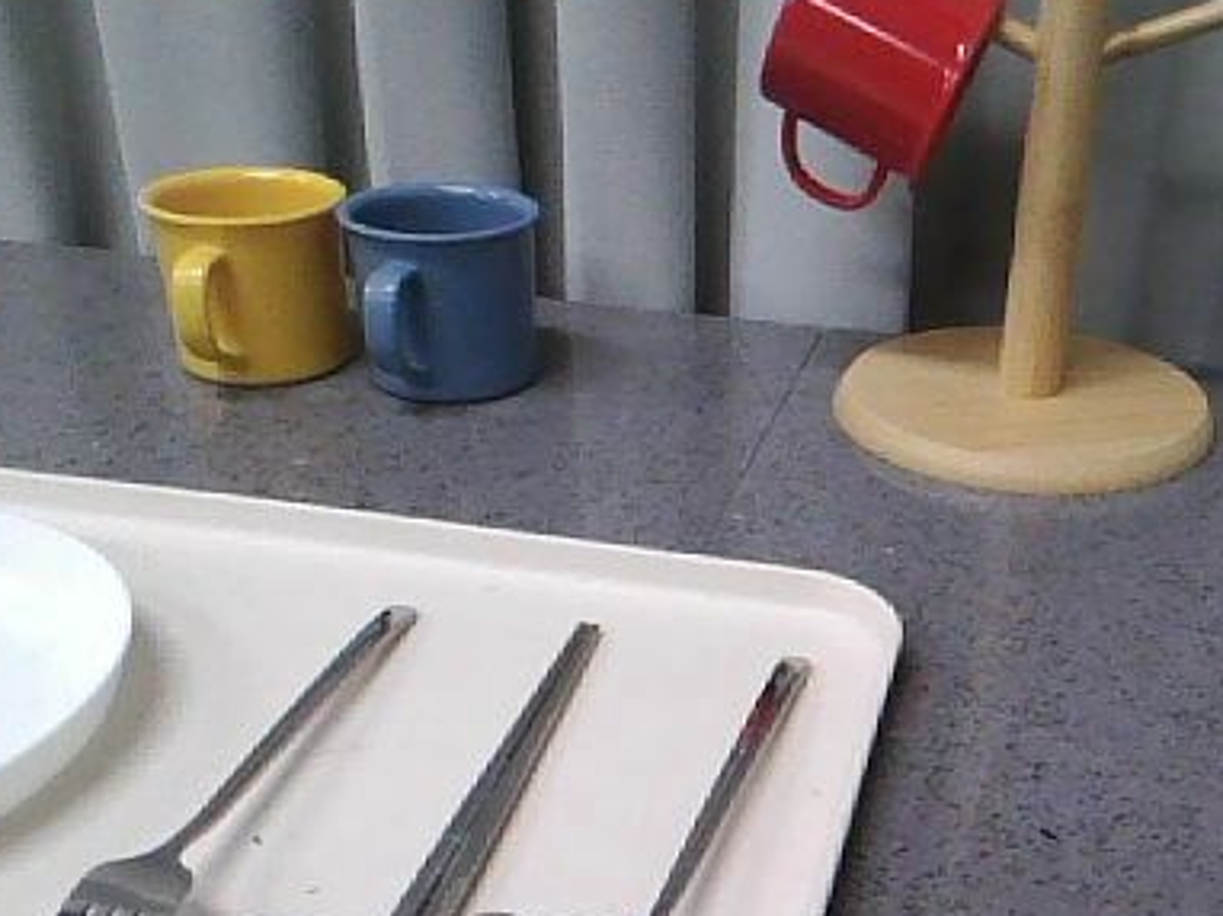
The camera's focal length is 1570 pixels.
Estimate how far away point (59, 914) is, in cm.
33.3
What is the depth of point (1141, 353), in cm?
65.8
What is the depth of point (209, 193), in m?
0.632
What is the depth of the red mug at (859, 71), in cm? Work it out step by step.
True span ≈ 7.1 cm
Endpoints: (772, 29), (951, 115)
Apparent span = √((951 − 772)² + (115 − 29)²) = 199 px
Distance = focal length × true span ÷ apparent span = 1570 × 7.1 ÷ 199 = 56.0 cm
